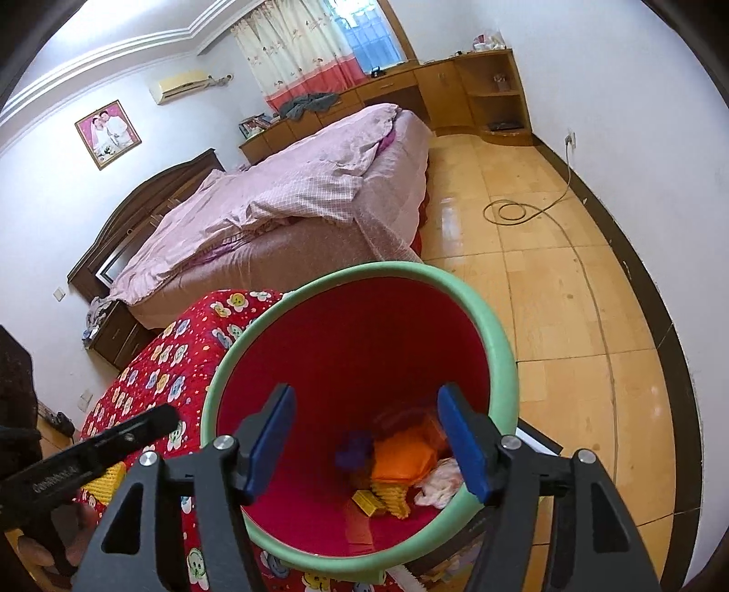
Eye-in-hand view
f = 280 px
Question: Is the point at (x=466, y=337) farther from the camera than the crumpled pale wrapper at (x=439, y=485), or is it the other way around? Reply in plain English.
Answer: The farther one is the crumpled pale wrapper at (x=439, y=485).

Question: What depth would a depth sensor at the camera report for the point at (x=162, y=292)? Reply in plain English.
Answer: Looks like 113.8 cm.

Question: From this vantage point, how far off is the point at (x=416, y=393)? Reply in plain English.
Answer: The camera is 34.4 cm from the point at (x=416, y=393).

Question: Say the depth of the point at (x=363, y=149). Reply in plain English.
Answer: 90.7 cm, roughly.

Question: I'd like to know the distance between the point at (x=485, y=254) and the crumpled pale wrapper at (x=439, y=485). Reply in plain English.
Answer: Close to 95.3 cm.

